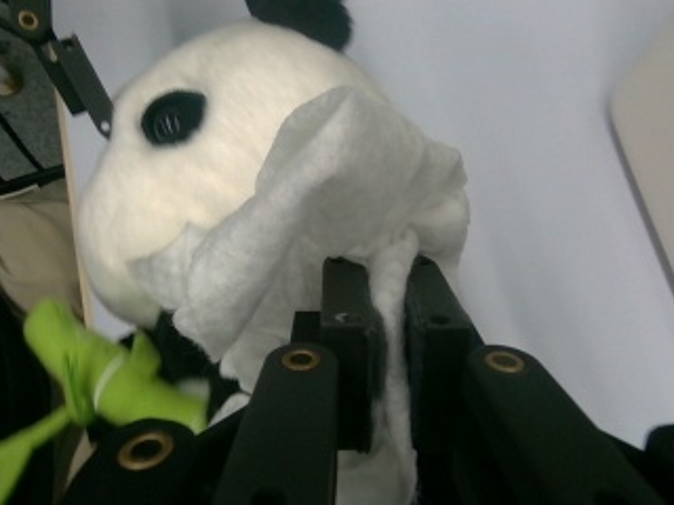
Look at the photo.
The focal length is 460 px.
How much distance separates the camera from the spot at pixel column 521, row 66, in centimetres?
29.0 centimetres
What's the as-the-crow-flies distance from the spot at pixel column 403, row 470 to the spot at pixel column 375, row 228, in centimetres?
4.7 centimetres
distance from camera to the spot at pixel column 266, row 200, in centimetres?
8.4 centimetres
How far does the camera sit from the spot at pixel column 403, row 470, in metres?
0.081 metres
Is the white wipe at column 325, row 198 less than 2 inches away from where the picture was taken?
no
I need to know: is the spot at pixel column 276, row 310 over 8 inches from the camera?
no
